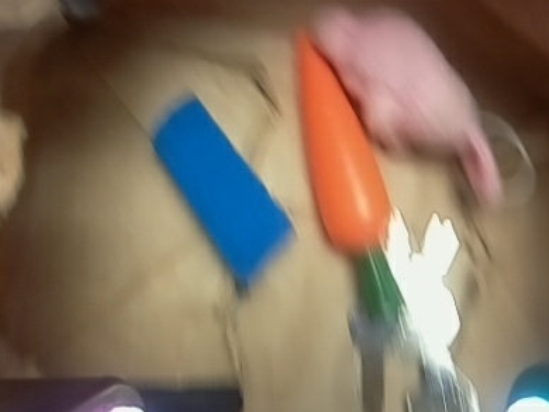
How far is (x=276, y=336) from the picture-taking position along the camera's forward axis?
19.9 cm

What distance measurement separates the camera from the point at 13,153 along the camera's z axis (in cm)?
11.4

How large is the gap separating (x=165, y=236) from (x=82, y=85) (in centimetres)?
7.5

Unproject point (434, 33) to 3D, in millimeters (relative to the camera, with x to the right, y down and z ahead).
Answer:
(70, -77, 205)

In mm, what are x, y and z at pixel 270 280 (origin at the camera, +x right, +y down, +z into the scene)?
(-2, 32, 203)

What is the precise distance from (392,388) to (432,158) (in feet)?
0.36

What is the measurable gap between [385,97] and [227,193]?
3.03 inches

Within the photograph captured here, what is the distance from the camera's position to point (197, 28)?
215mm

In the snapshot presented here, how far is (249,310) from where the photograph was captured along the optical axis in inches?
7.87

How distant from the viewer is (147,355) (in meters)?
0.19

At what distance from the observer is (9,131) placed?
114 mm

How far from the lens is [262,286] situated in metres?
0.20

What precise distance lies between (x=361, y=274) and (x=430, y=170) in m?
0.06

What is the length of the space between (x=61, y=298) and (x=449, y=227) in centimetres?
17.4

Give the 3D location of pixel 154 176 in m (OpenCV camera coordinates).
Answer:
(-0.052, -0.013, 0.206)

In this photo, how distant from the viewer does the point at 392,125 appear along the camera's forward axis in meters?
0.20

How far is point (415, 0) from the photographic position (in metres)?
0.20

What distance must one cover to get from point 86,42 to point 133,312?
0.12 meters
